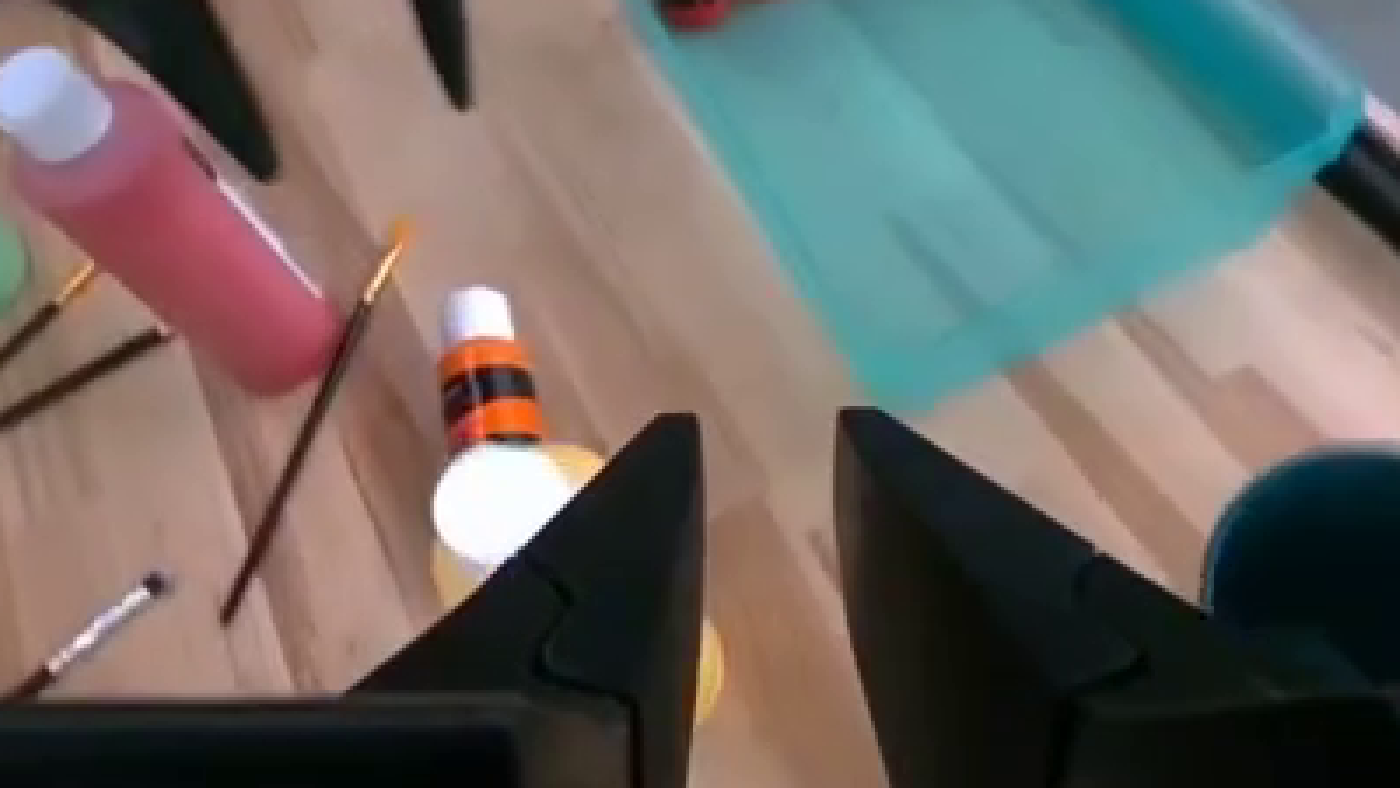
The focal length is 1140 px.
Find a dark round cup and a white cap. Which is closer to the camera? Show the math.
Dark round cup: at (1380, 558), depth: about 28.8 cm
White cap: at (43, 96), depth: about 32.6 cm
Compare the depths: 28.8 < 32.6
Answer: dark round cup
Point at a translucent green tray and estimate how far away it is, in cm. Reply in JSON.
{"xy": [1023, 113], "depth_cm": 45.4}
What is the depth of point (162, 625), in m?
0.405
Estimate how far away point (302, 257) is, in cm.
48.1
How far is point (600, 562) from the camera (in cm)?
7.3
